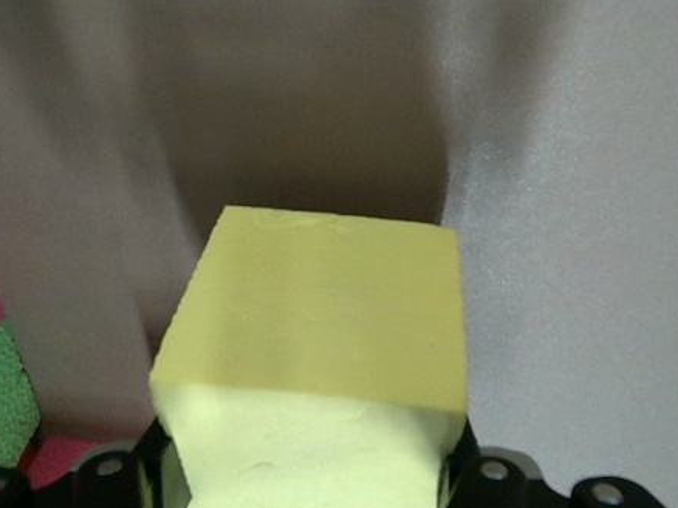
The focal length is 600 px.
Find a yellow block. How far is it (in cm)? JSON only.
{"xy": [311, 386], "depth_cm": 11.4}
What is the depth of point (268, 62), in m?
0.15
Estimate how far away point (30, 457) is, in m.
0.25
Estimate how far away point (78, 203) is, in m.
0.18
